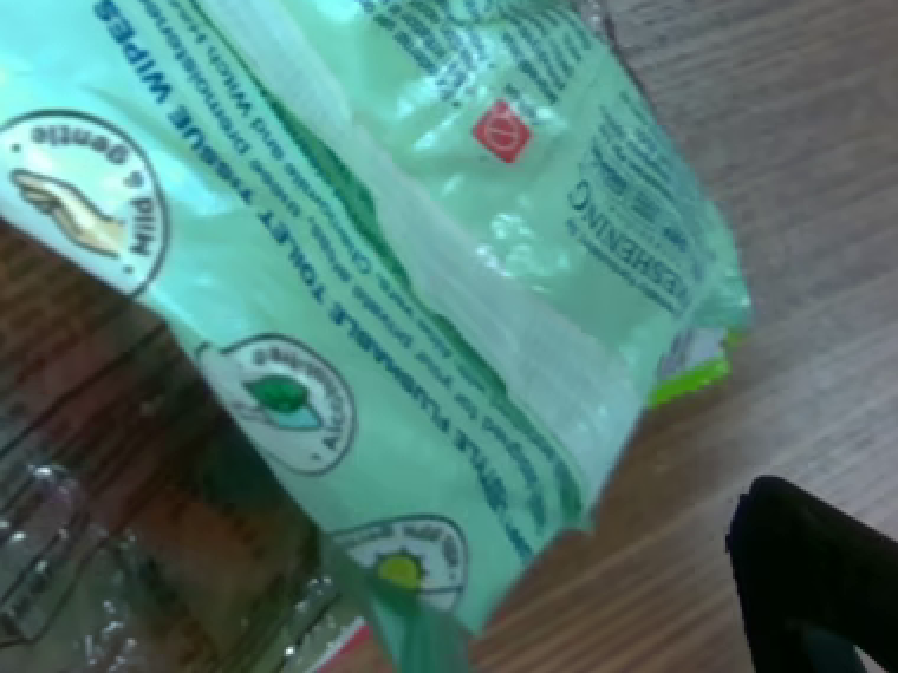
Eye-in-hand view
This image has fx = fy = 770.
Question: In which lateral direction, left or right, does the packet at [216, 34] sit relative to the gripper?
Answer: From the hand's current position, the packet at [216, 34] is to the left.

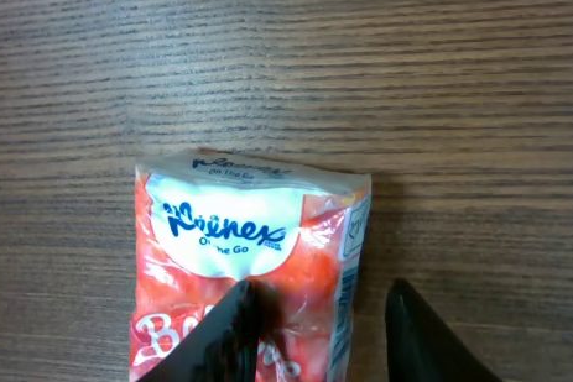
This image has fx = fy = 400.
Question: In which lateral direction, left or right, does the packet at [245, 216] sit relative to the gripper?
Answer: From the hand's current position, the packet at [245, 216] is to the left.

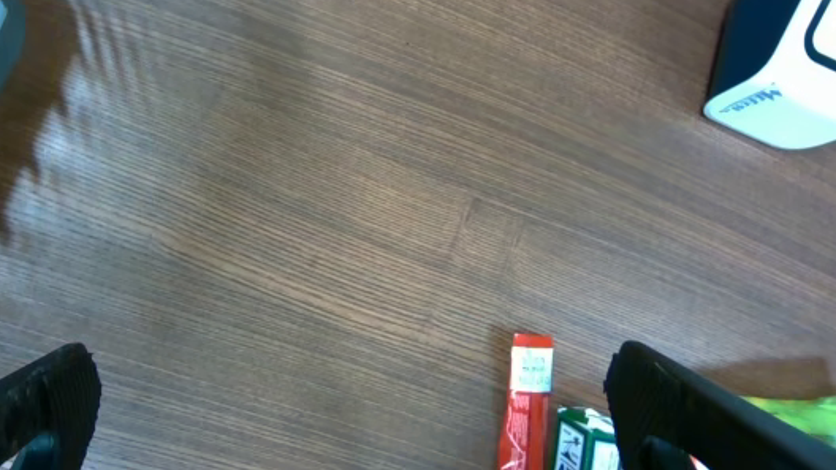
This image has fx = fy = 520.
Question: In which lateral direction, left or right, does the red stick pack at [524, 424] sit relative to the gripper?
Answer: From the hand's current position, the red stick pack at [524, 424] is to the right.

